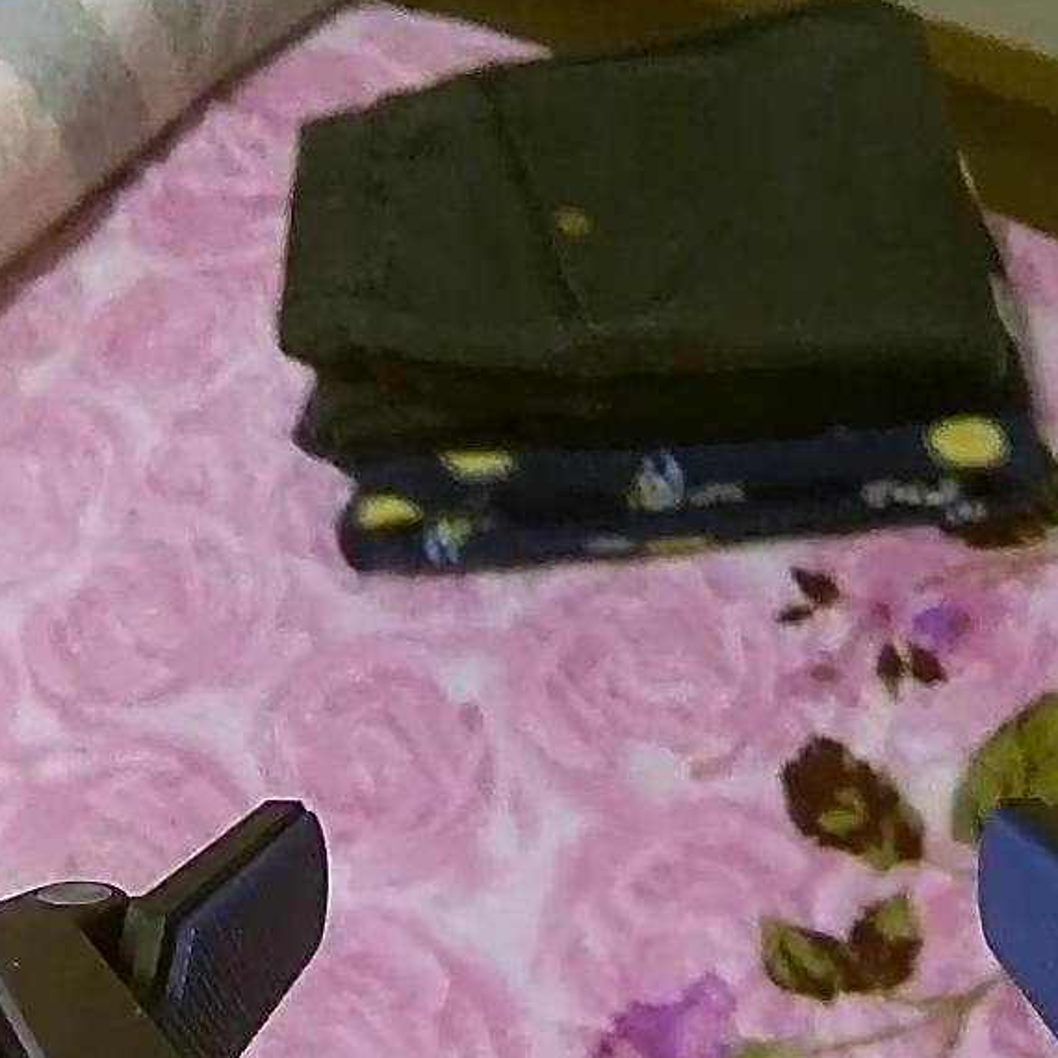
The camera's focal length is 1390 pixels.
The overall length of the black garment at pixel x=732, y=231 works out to 296 millimeters.
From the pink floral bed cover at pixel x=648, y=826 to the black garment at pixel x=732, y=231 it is 245 millimeters.
